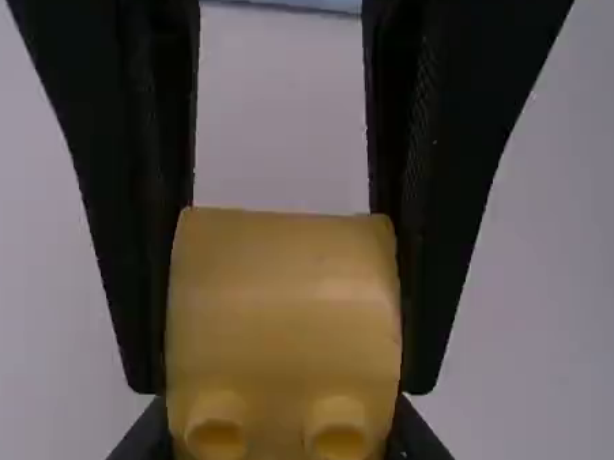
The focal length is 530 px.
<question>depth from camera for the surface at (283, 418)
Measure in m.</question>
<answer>I'd say 0.071 m.</answer>
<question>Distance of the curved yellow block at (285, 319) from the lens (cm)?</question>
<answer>Roughly 6.8 cm.</answer>
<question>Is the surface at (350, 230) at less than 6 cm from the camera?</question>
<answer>no</answer>
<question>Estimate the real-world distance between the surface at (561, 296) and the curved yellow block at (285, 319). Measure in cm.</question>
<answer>The distance is about 33.4 cm.</answer>
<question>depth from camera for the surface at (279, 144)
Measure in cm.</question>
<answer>Roughly 40.5 cm from the viewpoint.</answer>
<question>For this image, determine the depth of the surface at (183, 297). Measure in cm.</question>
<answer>The surface at (183, 297) sits about 6.8 cm away.</answer>
